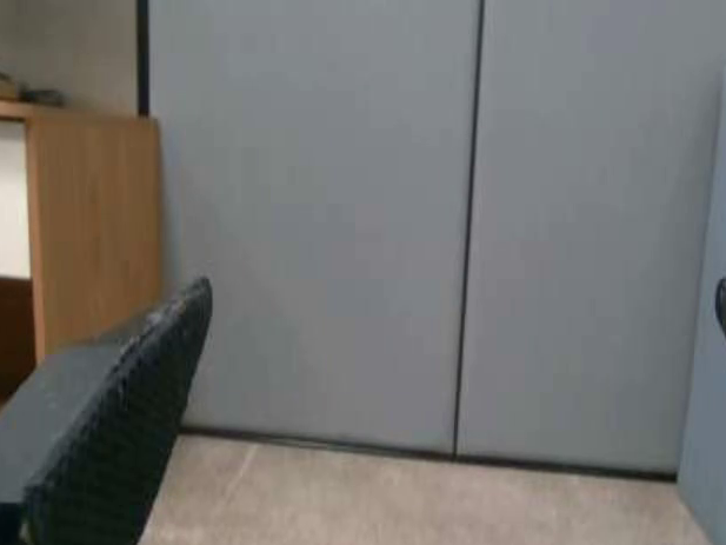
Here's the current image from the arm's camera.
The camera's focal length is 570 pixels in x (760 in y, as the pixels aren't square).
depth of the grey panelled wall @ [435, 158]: 99.8 cm
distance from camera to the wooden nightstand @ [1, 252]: 76.7 cm
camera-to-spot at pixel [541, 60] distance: 93.5 cm
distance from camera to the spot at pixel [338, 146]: 102.0 cm
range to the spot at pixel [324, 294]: 107.5 cm
